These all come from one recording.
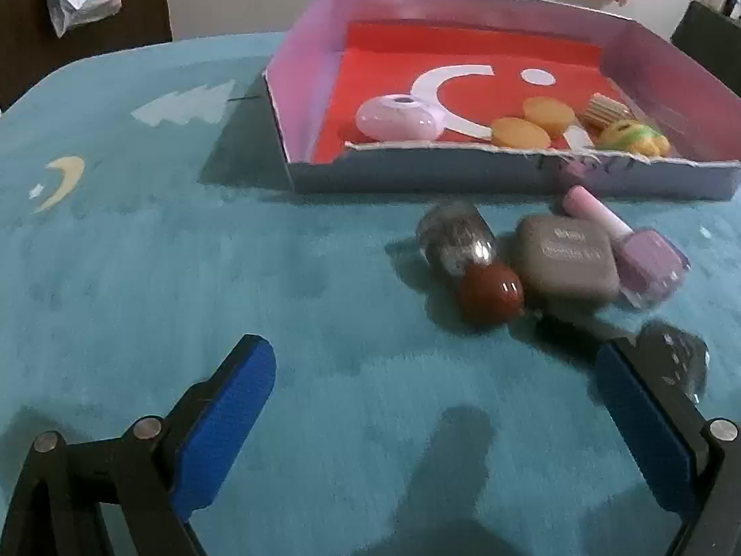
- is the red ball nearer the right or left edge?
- Right
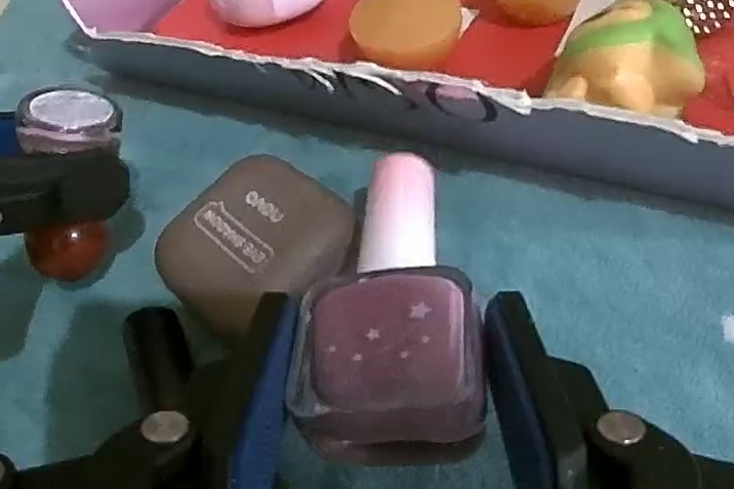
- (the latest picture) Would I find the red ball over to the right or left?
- Left
